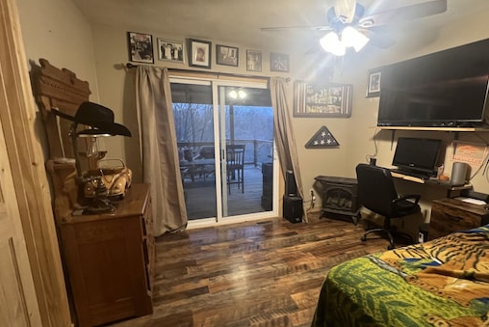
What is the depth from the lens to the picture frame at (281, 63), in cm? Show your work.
Edges: (269, 62), (290, 62)
Actual size across the view ≈ 28.8 cm
Size in the image = 290 - 269 = 21 px
Focal length ≈ 250 px
Depth = focal length × actual size / size in the image = 250 × 28.8 / 21 = 342.9 cm
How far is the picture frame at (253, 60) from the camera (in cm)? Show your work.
Edges: (254, 50), (254, 72)
Actual size across the view ≈ 30.1 cm
Size in the image = 72 - 50 = 22 px
Depth = focal length × actual size / size in the image = 250 × 30.1 / 22 = 342.0 cm
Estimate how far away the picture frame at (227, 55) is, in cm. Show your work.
Edges: (215, 55), (238, 55)
Actual size across the view ≈ 30.5 cm
Size in the image = 238 - 215 = 23 px
Depth = focal length × actual size / size in the image = 250 × 30.5 / 23 = 331.5 cm
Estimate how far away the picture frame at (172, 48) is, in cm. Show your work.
Edges: (156, 50), (184, 50)
Actual size across the view ≈ 32.8 cm
Size in the image = 184 - 156 = 28 px
Depth = focal length × actual size / size in the image = 250 × 32.8 / 28 = 292.9 cm
